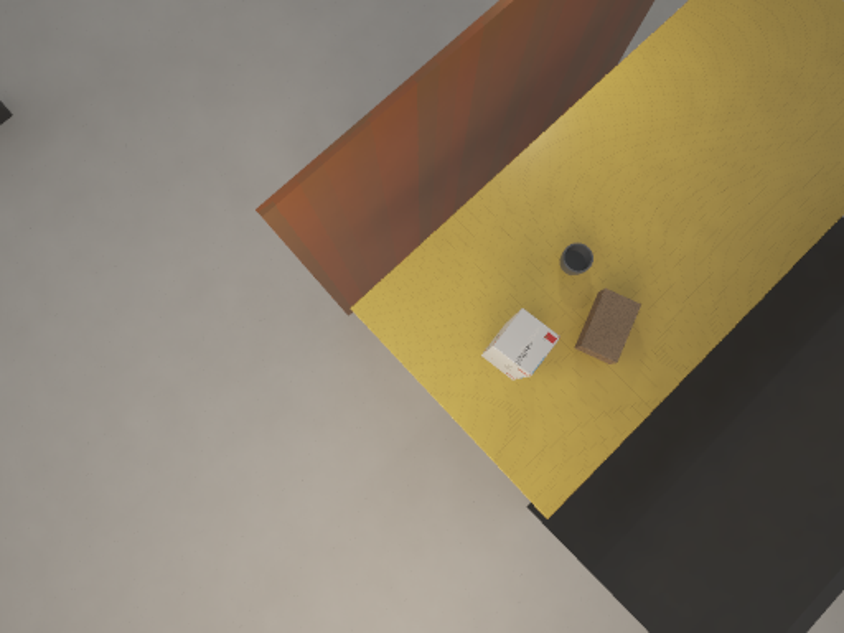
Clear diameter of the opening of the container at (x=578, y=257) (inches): 2.5 in
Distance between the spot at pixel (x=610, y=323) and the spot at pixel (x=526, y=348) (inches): 11.4 in
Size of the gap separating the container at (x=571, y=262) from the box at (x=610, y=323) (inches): 2.3 in
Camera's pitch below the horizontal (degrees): 81°
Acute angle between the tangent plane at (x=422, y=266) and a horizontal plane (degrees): 0°
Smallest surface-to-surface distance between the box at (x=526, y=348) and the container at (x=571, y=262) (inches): 7.4 in
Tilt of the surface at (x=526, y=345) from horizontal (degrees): 0°
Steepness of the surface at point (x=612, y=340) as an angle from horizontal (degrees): 0°
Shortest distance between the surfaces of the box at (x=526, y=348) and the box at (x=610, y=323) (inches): 3.5 in
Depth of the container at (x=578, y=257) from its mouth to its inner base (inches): 1.5 in
